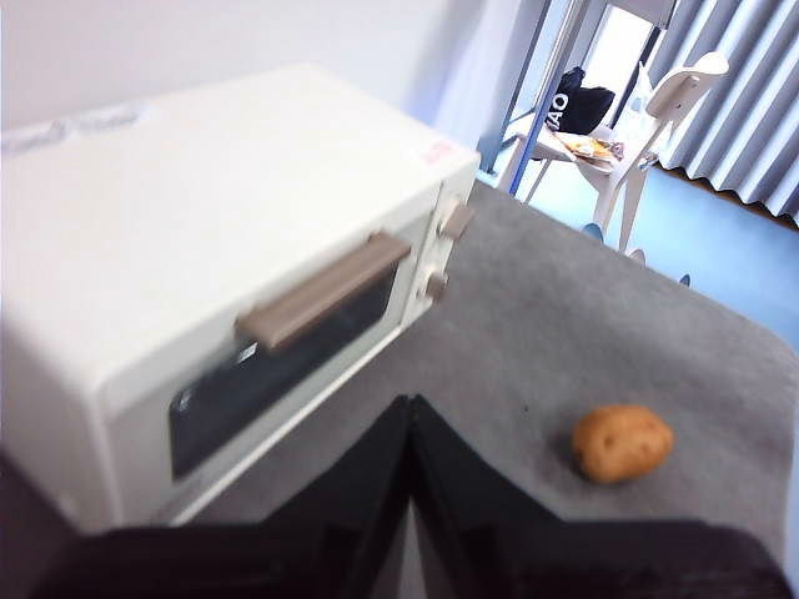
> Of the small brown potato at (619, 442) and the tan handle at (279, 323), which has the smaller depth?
The tan handle
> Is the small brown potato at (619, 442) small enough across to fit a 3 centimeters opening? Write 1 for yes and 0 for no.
0
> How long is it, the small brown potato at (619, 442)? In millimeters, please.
89 millimeters
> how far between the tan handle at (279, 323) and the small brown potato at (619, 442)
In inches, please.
12.8 inches
